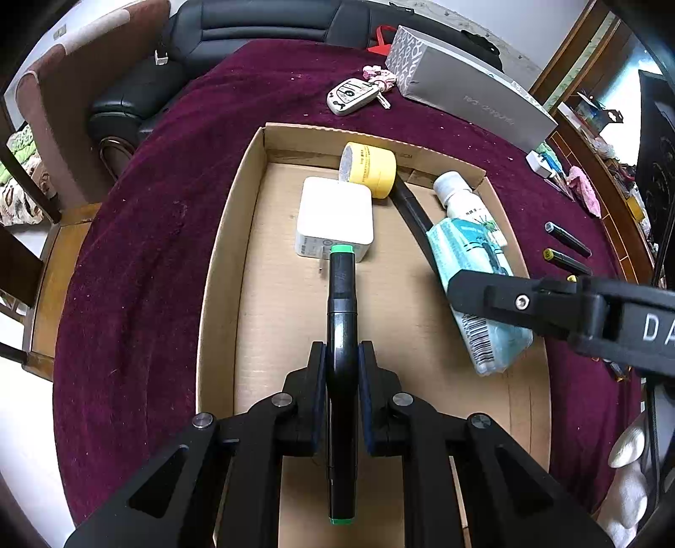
Could you check if the key fob is closer to the camera than 5 inches? Return a boolean. Answer "none" if you can't see it.
Answer:
false
Where in the image can you see a grey box? Answer "none" if you can't see it.
Answer:
(x=473, y=97)
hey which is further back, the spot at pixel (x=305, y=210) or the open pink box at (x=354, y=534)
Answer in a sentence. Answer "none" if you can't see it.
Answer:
none
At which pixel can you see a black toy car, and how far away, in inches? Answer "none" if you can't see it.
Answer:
none
Point to a white block, then give the depth in inches. Answer "none" if you can't see it.
Answer:
(x=336, y=217), 6 inches
Measure the spot at pixel (x=398, y=463) to the spot at pixel (x=311, y=229), straight line. Give it in inches. A rough figure will do. Tell me briefly.
Answer:
About 6 inches.
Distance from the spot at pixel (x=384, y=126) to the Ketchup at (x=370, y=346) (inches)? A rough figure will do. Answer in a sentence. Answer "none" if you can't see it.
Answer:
none
How far away from the viewer does the pack at (x=458, y=246) sit (inches)? A rough figure will do. Answer in a sentence. Answer "none" if you can't see it.
Answer:
I'd say 4 inches.
